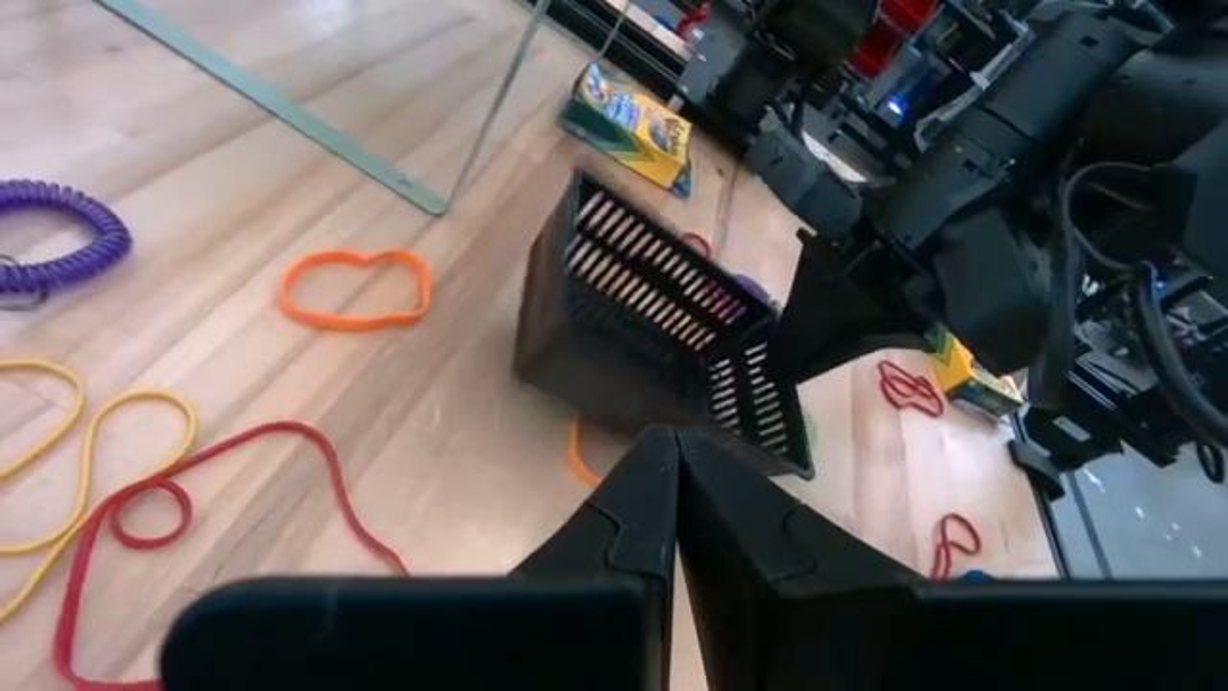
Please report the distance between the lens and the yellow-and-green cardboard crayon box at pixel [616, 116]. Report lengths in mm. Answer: 463
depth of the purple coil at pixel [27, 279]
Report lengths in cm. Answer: 20.5
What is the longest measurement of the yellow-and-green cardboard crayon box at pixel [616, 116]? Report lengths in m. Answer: 0.102
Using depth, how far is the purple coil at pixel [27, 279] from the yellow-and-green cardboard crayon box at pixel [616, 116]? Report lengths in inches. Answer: 14.1
